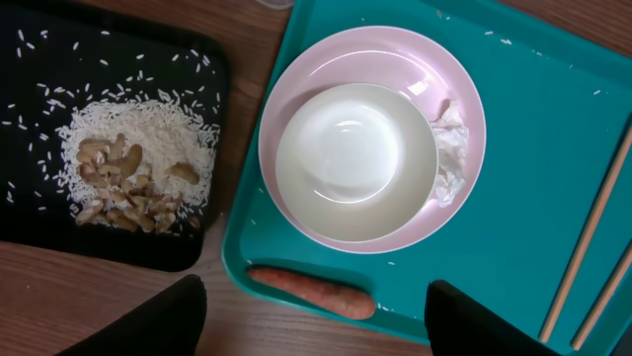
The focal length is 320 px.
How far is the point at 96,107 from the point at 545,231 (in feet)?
1.387

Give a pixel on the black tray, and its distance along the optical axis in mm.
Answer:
[40,227], 284 mm

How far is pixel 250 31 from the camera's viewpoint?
257 mm

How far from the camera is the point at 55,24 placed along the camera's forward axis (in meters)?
0.250

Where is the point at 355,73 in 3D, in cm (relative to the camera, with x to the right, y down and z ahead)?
(3.1, -8.5, 26.1)

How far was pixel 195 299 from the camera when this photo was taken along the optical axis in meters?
0.087

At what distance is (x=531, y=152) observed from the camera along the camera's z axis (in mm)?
289

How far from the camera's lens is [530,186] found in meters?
0.297

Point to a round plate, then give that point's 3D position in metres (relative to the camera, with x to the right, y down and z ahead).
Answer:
(301,79), at (-0.012, -0.078, 0.253)

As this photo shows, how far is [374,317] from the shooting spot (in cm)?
31.6

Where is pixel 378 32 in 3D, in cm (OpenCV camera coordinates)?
(4.7, -11.3, 24.6)

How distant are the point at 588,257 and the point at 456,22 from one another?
0.266 metres

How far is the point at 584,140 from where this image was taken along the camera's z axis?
28.8 cm

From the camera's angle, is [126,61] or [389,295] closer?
[126,61]

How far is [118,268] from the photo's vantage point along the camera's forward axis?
303mm

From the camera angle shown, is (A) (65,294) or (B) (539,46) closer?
(B) (539,46)

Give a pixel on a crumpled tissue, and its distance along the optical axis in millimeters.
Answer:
(449,157), 265 millimeters

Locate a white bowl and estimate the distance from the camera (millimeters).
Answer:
(356, 162), 280 millimeters

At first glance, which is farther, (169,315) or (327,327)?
(327,327)

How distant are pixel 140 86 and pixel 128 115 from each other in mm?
26

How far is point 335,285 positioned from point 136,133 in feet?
0.722
